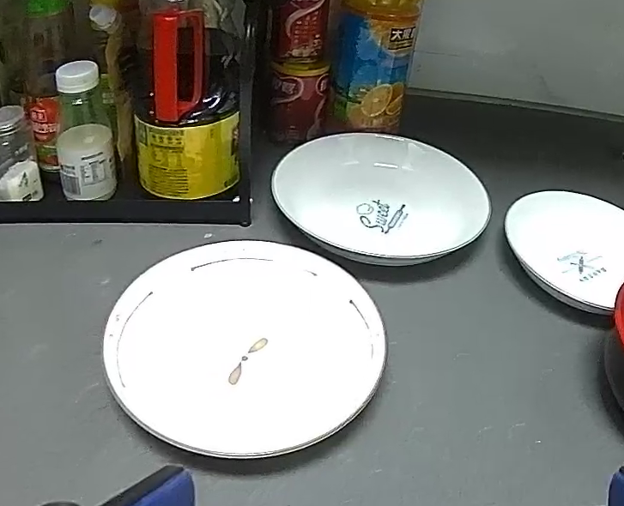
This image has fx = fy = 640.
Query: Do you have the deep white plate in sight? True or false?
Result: true
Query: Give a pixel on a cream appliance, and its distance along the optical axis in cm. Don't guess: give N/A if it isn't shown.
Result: N/A
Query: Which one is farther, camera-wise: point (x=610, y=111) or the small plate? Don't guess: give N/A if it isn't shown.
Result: point (x=610, y=111)
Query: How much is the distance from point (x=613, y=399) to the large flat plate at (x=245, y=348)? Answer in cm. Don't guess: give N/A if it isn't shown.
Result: about 27.8cm
